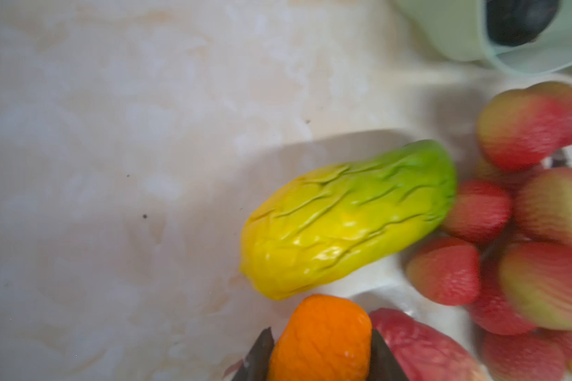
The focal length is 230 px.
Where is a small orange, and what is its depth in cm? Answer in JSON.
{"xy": [318, 366], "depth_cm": 7.4}
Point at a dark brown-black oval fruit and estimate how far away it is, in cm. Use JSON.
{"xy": [518, 19], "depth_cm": 14.5}
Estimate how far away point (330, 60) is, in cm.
14.8
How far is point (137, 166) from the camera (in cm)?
11.7
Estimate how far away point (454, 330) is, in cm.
15.6
